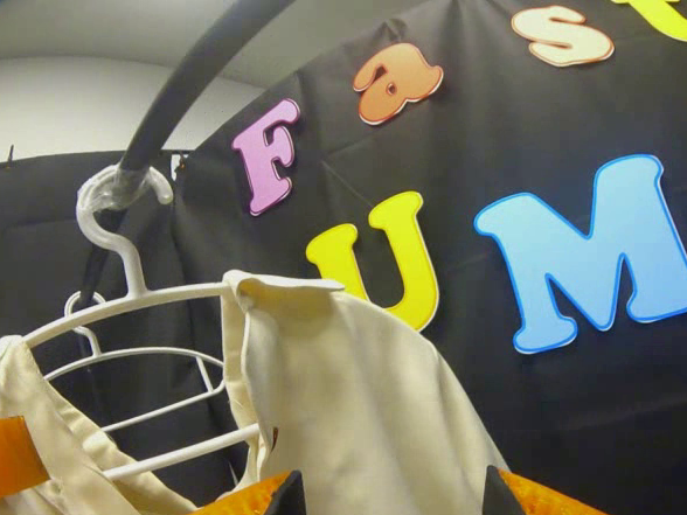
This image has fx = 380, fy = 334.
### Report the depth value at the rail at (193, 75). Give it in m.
About 0.128 metres from the camera.

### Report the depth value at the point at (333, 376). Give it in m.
About 0.215 metres from the camera.

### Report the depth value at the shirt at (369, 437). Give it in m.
About 0.204 metres from the camera.

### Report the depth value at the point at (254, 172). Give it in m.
About 1.006 metres from the camera.

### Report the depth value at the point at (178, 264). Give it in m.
About 1.193 metres from the camera.

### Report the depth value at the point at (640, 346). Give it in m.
About 0.449 metres from the camera.

